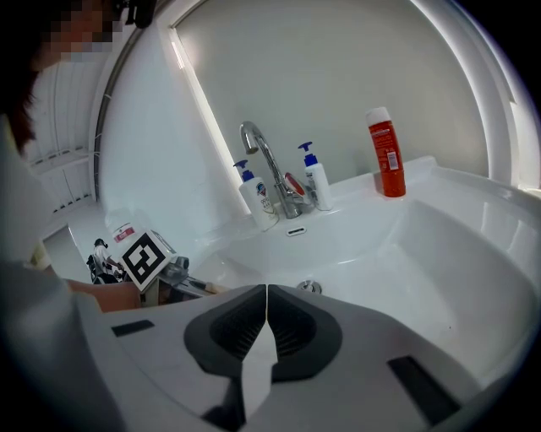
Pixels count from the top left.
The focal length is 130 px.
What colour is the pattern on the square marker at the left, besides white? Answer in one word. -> Black
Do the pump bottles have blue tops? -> Yes, they have blue pump tops.
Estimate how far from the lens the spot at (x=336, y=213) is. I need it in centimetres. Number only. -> 28.2
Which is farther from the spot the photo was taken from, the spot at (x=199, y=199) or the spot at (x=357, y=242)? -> spot at (x=199, y=199)
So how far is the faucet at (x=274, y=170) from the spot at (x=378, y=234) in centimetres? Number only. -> 30.6
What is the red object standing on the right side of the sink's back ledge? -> A red bottle with a white cap
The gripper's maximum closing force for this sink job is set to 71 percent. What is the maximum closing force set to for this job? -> The maximum closing force is set to 71 percent.
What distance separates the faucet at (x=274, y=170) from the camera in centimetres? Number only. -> 32.2
